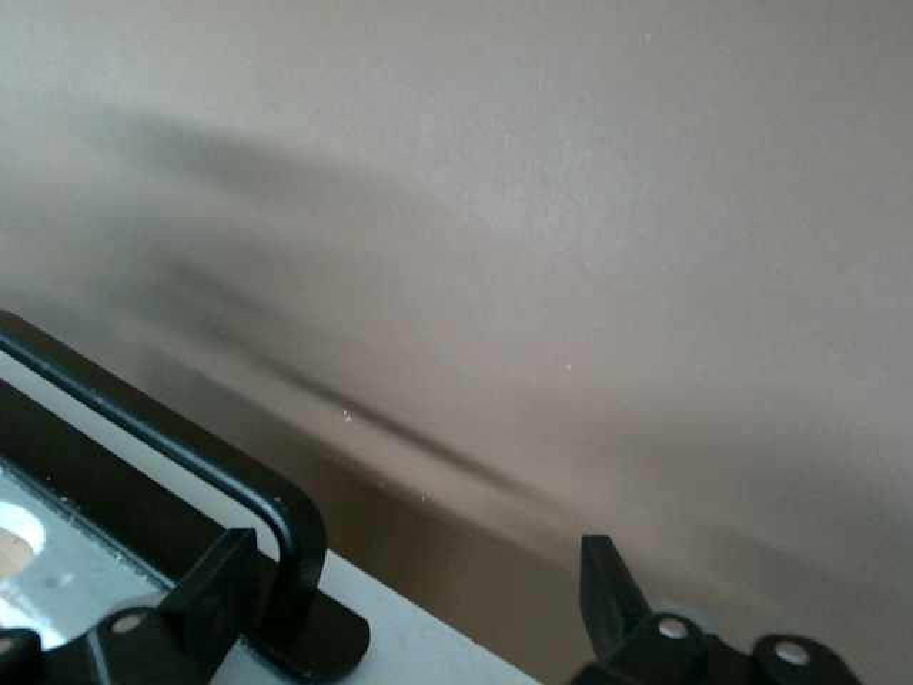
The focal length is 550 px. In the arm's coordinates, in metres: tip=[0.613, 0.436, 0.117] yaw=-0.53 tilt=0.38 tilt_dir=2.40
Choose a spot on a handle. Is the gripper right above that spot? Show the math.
Handle: pixel (171, 457)
Where the gripper would land: (521, 457)
Error right in the image ≈ -0.051 m
Error up in the image ≈ 0.032 m
Image right, in the arm's axes = (cos(yaw), sin(yaw)) = (cos(-0.53), sin(-0.53)) = (0.863, -0.506)
Image up, in the arm's axes = (-sin(yaw), cos(yaw)) = (0.506, 0.863)
Move = error right × image right + error up × image up = -0.051 × (0.863, -0.506) + 0.032 × (0.506, 0.863) = (-0.028, 0.053) m
New position = tip + move = (0.613, 0.436) + (-0.028, 0.053) = (0.585, 0.489) m
Distance to move = √((-0.028)² + 0.053²) = 0.060 m
Lined up (within 0.02 m)? 0.060 ≥ 0.02, so no
